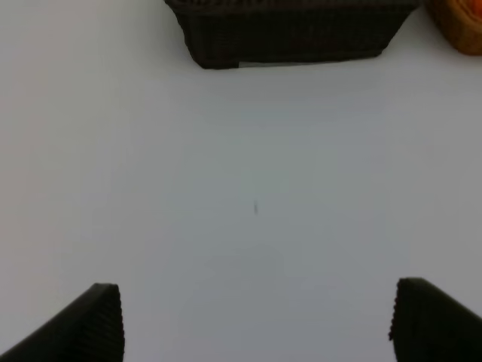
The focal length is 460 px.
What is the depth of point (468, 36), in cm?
57.4
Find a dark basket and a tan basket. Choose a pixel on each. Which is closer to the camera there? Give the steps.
Dark basket: at (290, 34), depth ≈ 52.1 cm
Tan basket: at (459, 26), depth ≈ 57.7 cm
Depths: 52.1 < 57.7
Closer to the camera: dark basket
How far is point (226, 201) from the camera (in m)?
0.452
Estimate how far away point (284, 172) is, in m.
0.477
